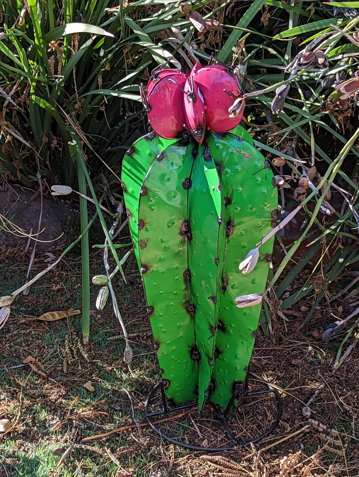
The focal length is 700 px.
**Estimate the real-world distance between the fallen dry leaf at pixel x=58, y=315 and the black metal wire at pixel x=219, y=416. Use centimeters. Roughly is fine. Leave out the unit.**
37

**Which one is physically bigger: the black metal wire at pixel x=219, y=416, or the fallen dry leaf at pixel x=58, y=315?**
black metal wire

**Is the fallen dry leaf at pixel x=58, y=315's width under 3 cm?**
Yes.

